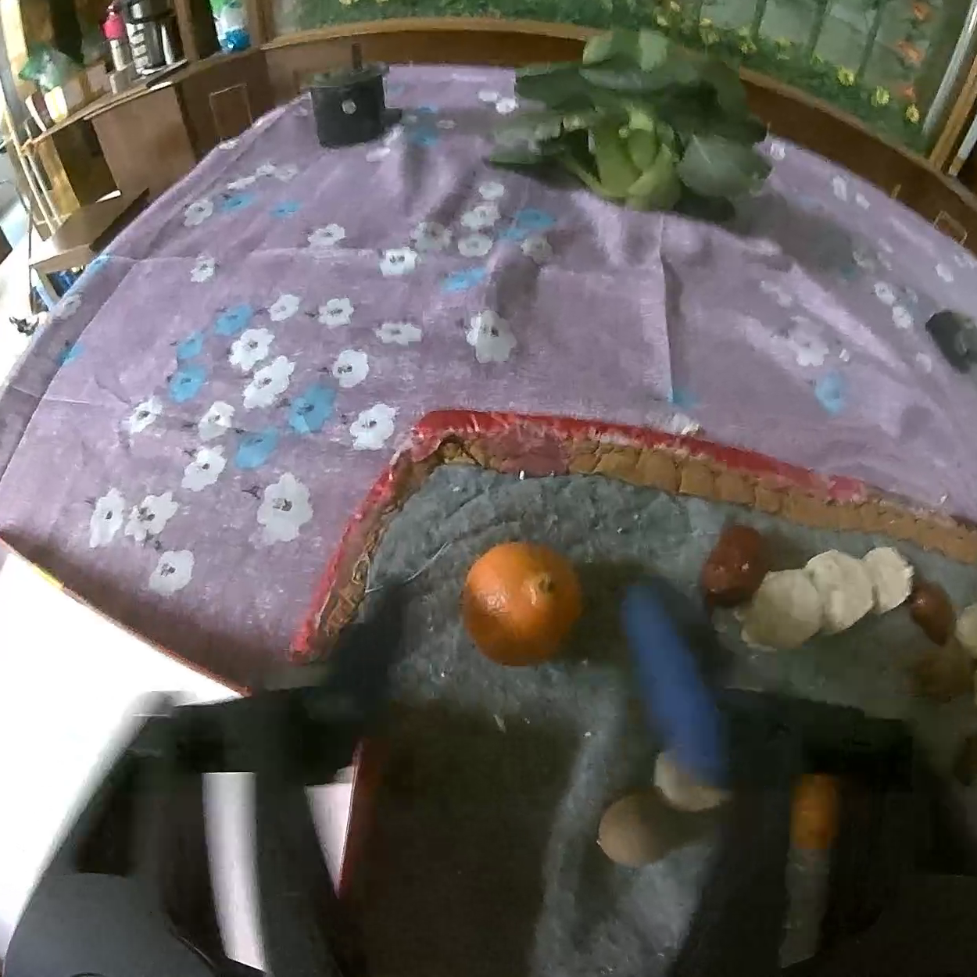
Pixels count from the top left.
Sliding the larger orange at (520, 597) over to the leafy green plant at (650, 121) would move it in the image in this vertical direction: up.
to get centred horizontally in the frame, the leafy green plant needs to go left.
the depth move for the larger orange at (520, 597) to reach the leafy green plant, relative to the camera, is farther
